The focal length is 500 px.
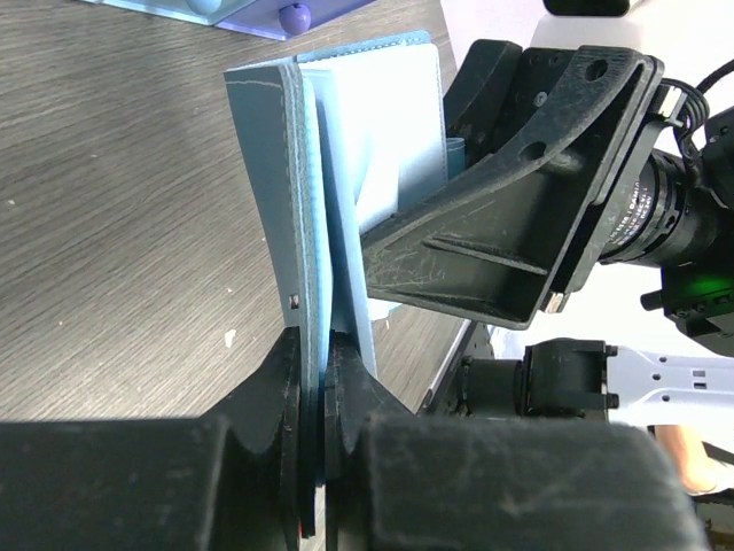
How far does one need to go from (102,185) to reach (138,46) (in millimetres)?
79

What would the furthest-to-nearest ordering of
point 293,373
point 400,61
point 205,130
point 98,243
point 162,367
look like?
point 205,130 > point 162,367 > point 98,243 > point 400,61 > point 293,373

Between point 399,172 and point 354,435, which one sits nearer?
point 354,435

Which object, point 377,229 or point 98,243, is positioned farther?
point 98,243

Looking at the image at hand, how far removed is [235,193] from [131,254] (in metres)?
0.082

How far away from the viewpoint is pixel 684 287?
0.875 feet

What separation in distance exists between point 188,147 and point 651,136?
0.707 ft

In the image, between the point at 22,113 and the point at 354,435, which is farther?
the point at 22,113

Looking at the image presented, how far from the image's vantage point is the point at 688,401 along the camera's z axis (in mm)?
427

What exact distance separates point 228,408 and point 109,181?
0.598 ft

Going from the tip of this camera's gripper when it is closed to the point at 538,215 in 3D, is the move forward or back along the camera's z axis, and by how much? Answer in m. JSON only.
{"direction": "forward", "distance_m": 0.038}

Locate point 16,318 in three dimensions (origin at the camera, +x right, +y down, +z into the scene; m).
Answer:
(-0.140, 0.017, 0.183)

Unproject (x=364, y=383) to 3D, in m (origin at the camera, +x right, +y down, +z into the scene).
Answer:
(-0.001, 0.021, 0.098)

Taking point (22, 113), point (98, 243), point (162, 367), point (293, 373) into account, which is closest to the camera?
point (293, 373)

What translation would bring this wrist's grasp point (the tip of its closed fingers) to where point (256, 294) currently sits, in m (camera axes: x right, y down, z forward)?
(-0.051, -0.007, 0.153)

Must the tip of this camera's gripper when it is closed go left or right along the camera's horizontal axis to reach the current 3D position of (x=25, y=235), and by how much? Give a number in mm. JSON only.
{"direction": "left", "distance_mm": 122}

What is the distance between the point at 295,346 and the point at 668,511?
0.098 meters

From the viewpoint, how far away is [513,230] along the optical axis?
18.7cm

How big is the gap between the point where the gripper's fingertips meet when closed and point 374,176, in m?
0.060

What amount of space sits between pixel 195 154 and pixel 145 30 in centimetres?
6.7

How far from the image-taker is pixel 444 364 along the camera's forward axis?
1.754 ft

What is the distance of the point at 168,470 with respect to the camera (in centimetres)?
3.2

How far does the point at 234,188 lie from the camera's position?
293mm

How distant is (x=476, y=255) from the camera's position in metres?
0.182

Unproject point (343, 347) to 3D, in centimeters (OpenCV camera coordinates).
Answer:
(-0.6, 1.7, 12.1)

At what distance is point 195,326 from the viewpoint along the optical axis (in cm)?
25.9

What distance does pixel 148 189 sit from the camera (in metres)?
0.241
